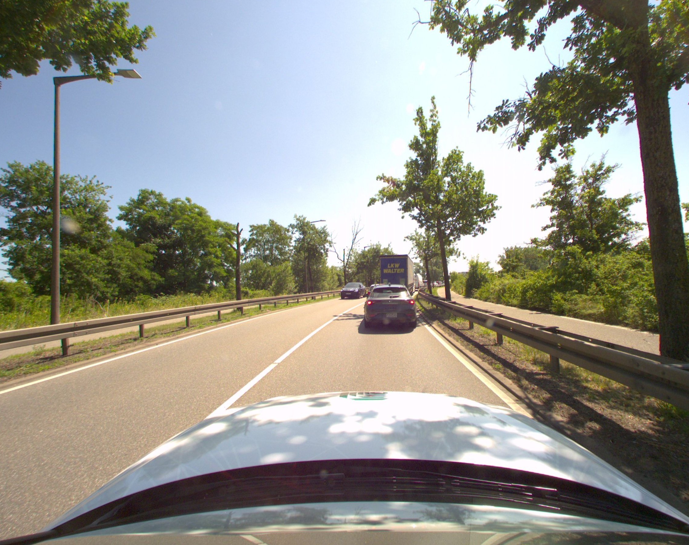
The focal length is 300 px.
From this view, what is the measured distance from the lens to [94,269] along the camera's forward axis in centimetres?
2121

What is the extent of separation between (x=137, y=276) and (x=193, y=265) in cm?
1176

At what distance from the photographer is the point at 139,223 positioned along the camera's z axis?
3031cm

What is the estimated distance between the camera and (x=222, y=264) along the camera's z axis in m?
32.6

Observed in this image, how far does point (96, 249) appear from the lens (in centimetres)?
2245

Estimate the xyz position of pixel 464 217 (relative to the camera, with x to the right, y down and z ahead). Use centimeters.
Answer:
(565, -251, 1354)

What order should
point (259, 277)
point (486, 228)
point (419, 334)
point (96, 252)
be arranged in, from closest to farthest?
point (419, 334)
point (486, 228)
point (96, 252)
point (259, 277)

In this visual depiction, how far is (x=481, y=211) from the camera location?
14.0 metres

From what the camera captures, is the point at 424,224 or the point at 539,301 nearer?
the point at 539,301

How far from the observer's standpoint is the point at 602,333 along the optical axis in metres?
6.39

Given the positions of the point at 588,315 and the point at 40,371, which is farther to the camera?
the point at 588,315

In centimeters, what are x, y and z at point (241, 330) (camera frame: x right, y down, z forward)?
(-342, 191, 1009)

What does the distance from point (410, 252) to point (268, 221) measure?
118 ft

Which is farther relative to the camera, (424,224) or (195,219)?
(195,219)

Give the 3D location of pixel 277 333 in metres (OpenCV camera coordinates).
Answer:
(-1.99, 1.83, 9.04)

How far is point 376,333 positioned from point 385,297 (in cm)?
118

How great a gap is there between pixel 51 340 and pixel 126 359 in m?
1.32

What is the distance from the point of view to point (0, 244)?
2077 cm

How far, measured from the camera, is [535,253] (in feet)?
47.9

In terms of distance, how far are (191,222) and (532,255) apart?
2970 centimetres

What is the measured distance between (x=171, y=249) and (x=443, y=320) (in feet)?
94.3

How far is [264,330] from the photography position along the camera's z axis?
9823 mm

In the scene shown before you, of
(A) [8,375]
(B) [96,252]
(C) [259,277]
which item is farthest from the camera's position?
(C) [259,277]
